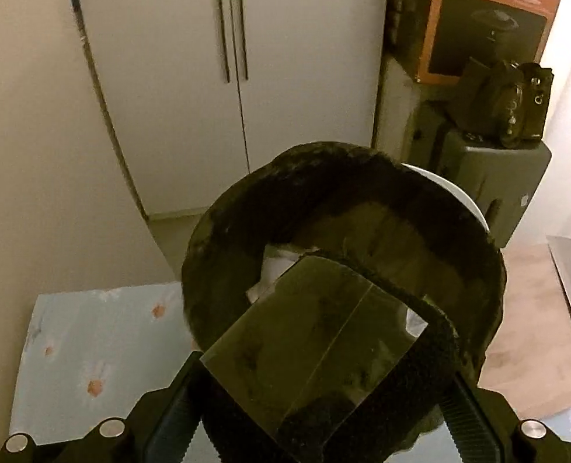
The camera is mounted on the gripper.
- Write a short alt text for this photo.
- A robot gripper's view of a dark round container with tall pale doors behind it.
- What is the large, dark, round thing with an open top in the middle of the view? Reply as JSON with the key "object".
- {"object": "round open container"}
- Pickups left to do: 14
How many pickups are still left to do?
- 14 pickups
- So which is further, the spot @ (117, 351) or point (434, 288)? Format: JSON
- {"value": "spot @ (117, 351)"}
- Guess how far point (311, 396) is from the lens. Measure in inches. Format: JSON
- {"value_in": 3.1}
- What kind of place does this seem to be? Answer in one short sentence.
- It looks like an indoor room with pale cabinet doors along the back.
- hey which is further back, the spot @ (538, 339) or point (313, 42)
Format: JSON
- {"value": "point (313, 42)"}
